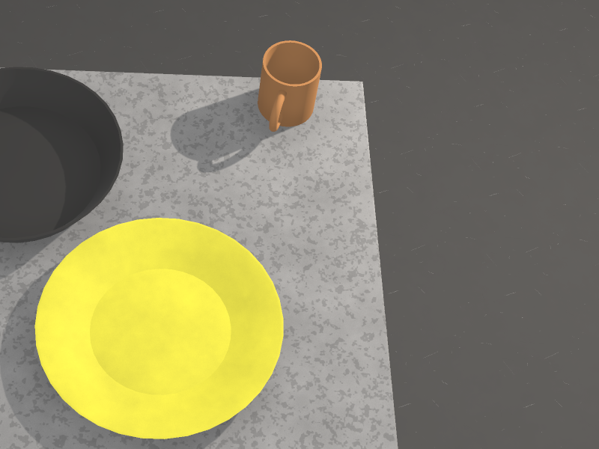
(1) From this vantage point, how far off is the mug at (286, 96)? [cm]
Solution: About 129 centimetres
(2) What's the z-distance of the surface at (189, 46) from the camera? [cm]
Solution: About 244 centimetres
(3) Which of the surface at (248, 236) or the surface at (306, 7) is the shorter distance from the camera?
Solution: The surface at (248, 236)
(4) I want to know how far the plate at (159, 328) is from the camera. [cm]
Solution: About 117 centimetres
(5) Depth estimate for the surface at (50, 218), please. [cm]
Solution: About 122 centimetres
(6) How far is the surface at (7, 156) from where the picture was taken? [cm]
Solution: About 126 centimetres
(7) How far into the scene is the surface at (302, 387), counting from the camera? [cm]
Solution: About 115 centimetres
